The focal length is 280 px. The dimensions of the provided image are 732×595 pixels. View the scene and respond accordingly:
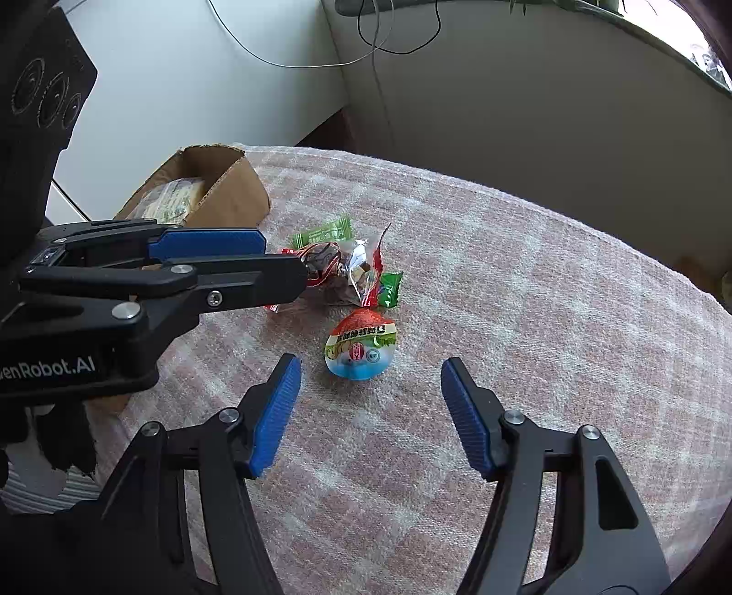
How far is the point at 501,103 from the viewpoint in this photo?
416mm

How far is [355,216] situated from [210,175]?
19.1 cm

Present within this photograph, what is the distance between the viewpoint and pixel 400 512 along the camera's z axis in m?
0.113

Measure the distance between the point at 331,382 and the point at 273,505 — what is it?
0.086 m

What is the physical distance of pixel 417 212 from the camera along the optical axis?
0.686 ft

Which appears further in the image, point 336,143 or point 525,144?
point 336,143

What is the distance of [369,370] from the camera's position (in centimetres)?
13.9

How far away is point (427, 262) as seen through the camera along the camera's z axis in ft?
0.609

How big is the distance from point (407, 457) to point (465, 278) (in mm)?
113

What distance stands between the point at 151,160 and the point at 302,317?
37.6 centimetres

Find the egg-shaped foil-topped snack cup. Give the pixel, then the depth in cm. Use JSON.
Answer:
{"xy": [360, 344], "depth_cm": 14.4}

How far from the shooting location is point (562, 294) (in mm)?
154

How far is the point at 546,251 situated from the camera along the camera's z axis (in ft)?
0.559

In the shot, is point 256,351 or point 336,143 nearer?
point 256,351

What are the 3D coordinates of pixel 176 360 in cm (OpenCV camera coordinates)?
(-15.2, 5.6, 18.2)

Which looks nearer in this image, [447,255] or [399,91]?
[447,255]

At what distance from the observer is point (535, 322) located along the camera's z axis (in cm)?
15.0

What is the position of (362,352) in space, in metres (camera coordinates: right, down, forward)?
(-0.003, 0.032, 0.142)
